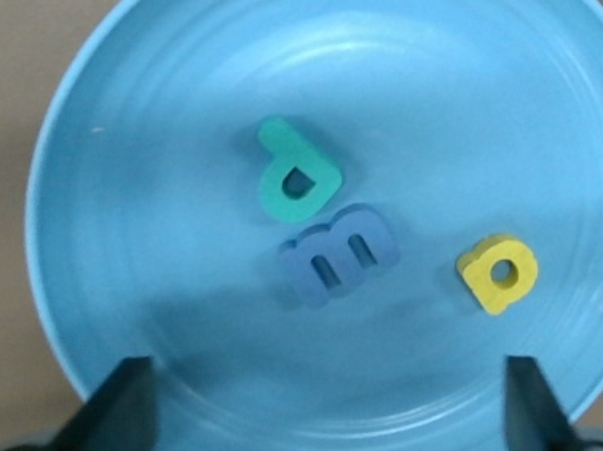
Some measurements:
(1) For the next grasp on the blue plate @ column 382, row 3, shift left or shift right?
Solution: Right.
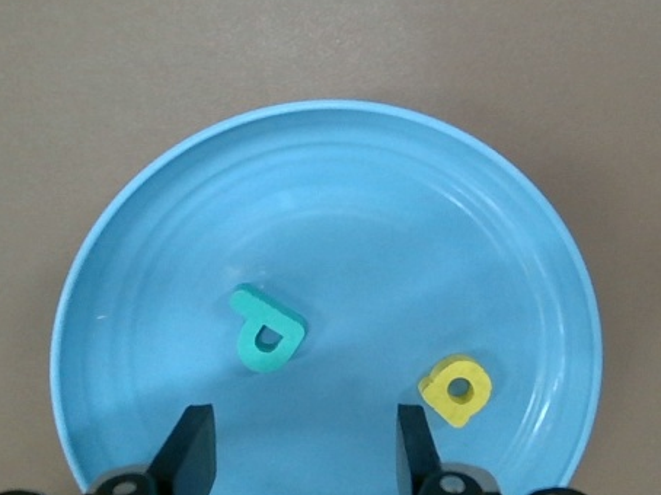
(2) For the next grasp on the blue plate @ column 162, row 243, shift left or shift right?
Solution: Left.
